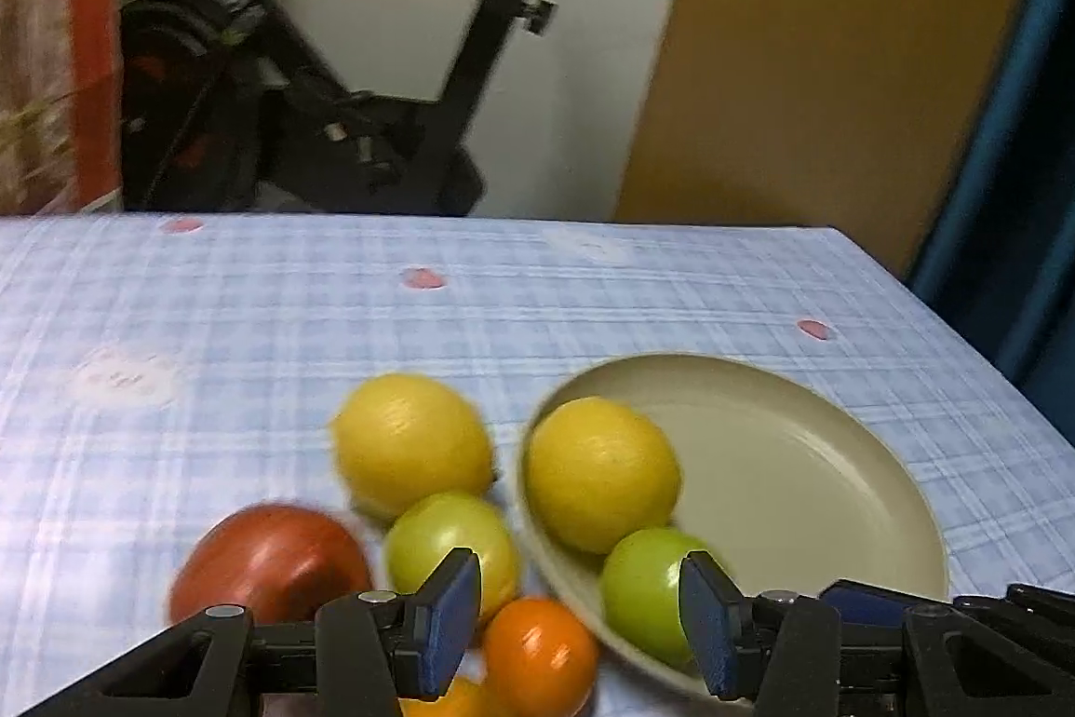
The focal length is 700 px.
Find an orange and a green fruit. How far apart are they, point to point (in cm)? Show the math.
Orange: pixel (539, 648), depth ≈ 20.3 cm
Green fruit: pixel (637, 585), depth ≈ 22.1 cm
Offset in the image plane ≈ 3.5 cm
Depth offset = 22.1 - 20.3 = 1.8 cm
Distance = √(offset in the image plane² + depth offset²) = √(3.5² + 1.8²) = 3.9 cm
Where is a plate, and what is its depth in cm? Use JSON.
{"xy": [798, 496], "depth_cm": 32.0}
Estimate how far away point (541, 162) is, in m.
1.291
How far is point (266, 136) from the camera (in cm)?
105.4
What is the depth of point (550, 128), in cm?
125.2
